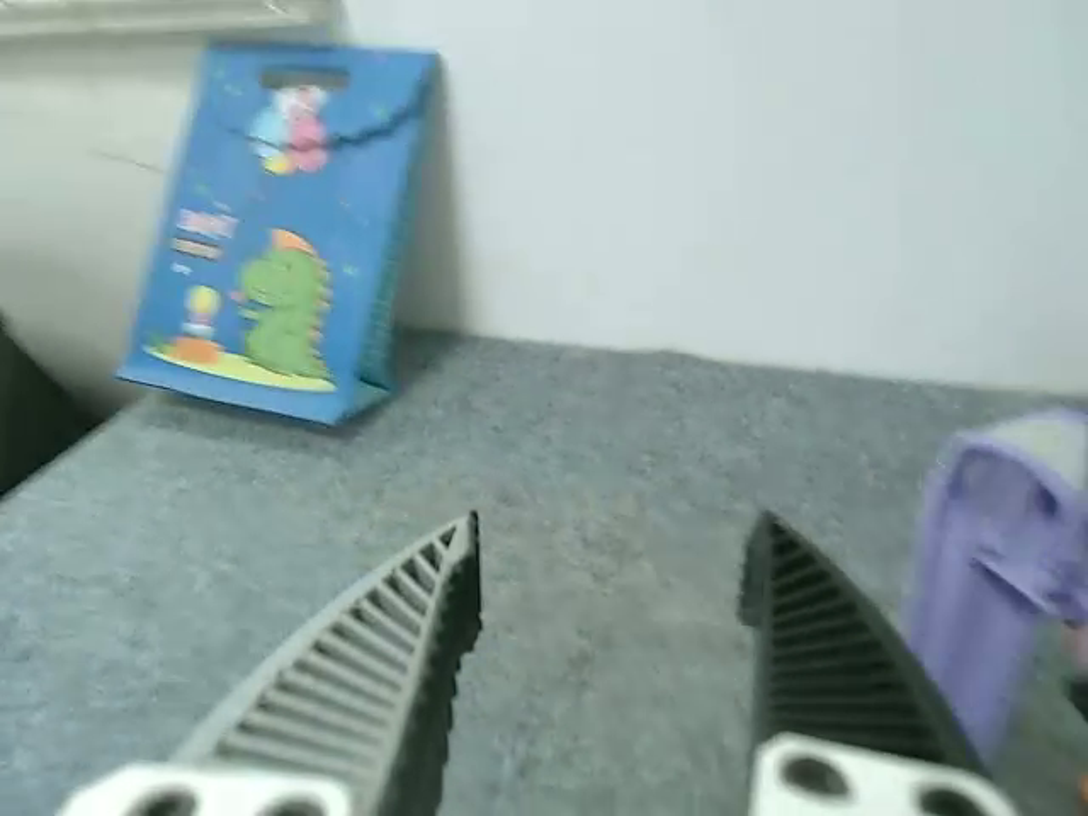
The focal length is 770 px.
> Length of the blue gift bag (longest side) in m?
Approximately 0.261 metres.
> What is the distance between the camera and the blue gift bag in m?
Approximately 0.534 metres.
